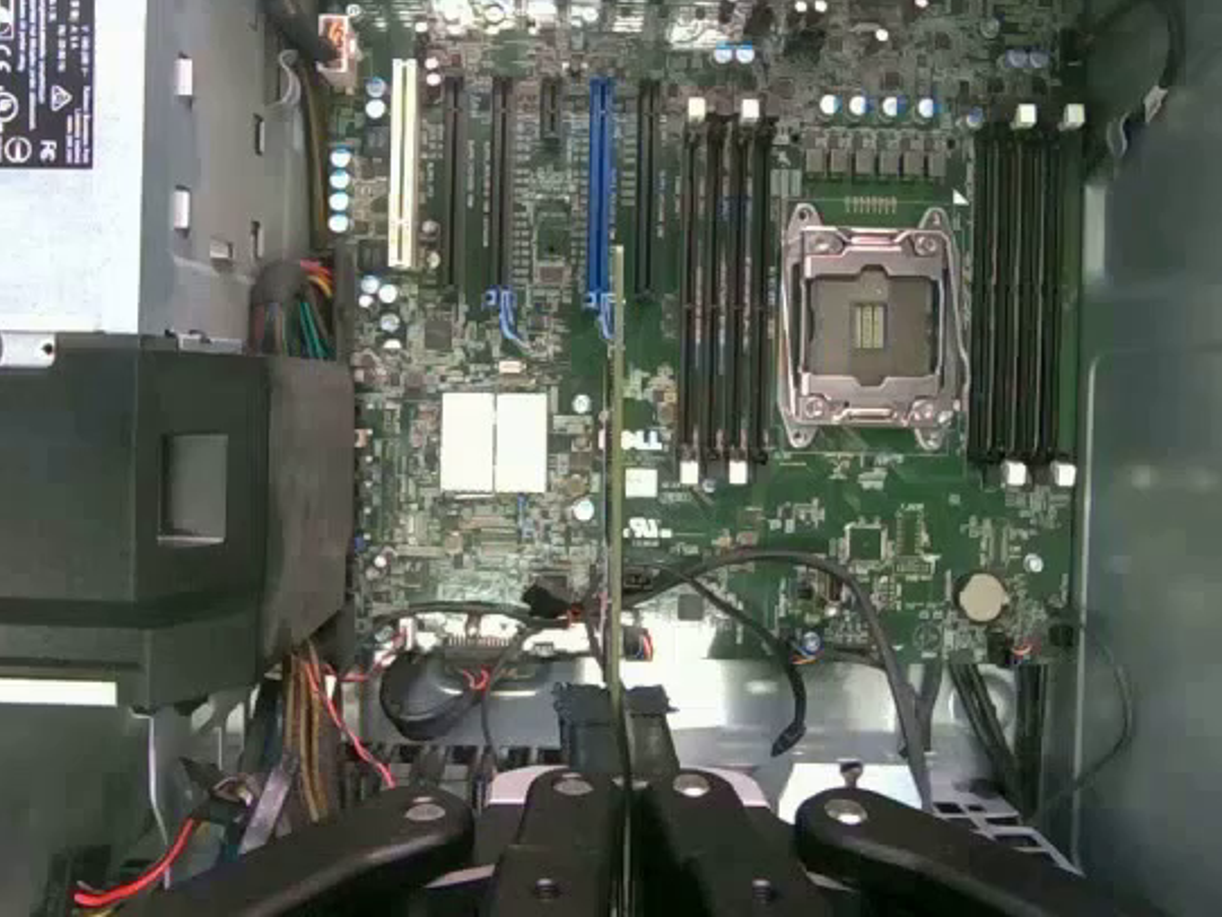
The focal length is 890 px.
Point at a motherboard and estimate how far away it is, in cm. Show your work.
Position in the image: (825, 170)
Edges: (355, 312), (1076, 312)
Size in the image = 1076 - 355 = 721 px
True size ≈ 31.1 cm
Depth = focal length * true size / size in the image = 890 * 31.1 / 721 = 38.4 cm
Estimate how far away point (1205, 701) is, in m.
0.30
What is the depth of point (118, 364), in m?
0.24
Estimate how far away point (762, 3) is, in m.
0.39
